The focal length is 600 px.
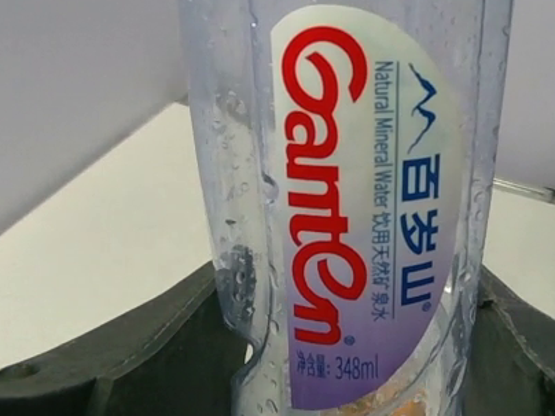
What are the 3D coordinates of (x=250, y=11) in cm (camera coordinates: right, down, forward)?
(-0.3, -2.6, 7.8)

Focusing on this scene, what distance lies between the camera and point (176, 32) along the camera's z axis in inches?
40.90

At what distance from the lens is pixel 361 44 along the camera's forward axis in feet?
0.24

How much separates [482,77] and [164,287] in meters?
0.69

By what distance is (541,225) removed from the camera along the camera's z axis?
0.78m

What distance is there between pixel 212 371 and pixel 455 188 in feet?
0.19

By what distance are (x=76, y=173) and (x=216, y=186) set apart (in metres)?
0.89

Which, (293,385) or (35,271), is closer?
(293,385)

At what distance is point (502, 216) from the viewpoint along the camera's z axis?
0.80 m

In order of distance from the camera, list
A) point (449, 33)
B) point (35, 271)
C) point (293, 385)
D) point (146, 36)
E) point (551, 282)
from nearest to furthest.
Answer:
point (449, 33), point (293, 385), point (551, 282), point (35, 271), point (146, 36)

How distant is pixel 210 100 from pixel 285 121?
0.01 metres

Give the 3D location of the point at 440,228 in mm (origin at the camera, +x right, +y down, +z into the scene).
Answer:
(24, 3, 86)

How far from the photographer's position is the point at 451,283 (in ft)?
0.30

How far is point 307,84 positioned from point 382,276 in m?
0.03

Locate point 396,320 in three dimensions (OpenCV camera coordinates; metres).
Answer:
(0.018, 0.017, 0.090)

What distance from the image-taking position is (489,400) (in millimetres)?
97

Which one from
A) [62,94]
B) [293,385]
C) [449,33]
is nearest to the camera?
[449,33]

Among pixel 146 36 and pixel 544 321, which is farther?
pixel 146 36

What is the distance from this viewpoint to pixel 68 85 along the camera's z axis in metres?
0.87

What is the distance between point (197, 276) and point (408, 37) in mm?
70

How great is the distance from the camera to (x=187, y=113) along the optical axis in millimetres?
1051

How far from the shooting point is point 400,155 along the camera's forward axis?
8.0 cm
